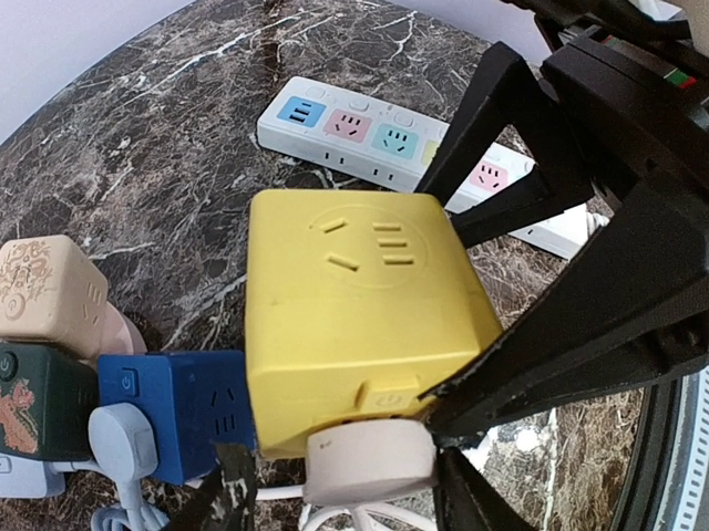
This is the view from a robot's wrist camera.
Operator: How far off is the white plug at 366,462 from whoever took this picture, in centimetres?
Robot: That's 7.6 cm.
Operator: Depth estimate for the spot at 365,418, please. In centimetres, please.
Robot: 8.4 cm, roughly.
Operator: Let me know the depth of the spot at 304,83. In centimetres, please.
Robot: Somewhere near 32.3 cm.
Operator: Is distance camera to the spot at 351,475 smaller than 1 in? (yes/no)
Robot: No
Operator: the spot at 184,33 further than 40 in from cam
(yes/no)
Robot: No
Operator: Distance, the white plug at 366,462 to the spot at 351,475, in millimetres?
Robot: ~4 mm
